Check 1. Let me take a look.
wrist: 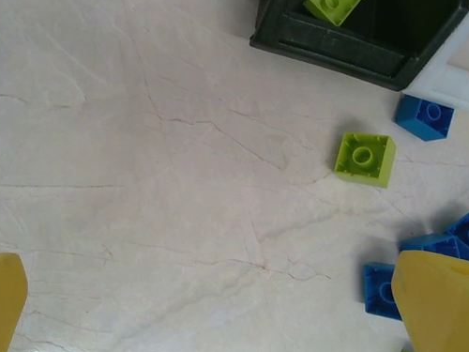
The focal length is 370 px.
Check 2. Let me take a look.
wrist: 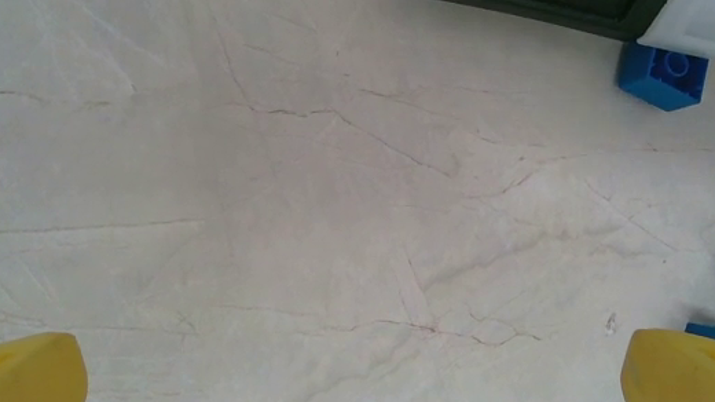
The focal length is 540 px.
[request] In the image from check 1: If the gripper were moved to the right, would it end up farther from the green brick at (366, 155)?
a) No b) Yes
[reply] a
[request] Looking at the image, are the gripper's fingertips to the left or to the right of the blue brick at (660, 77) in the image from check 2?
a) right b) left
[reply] b
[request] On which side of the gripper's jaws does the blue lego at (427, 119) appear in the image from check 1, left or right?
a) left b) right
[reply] b
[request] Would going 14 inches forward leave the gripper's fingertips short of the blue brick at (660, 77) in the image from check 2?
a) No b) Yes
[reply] a
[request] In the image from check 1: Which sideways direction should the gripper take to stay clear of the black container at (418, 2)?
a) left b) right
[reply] a
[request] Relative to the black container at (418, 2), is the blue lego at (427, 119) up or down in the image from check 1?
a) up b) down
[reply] b
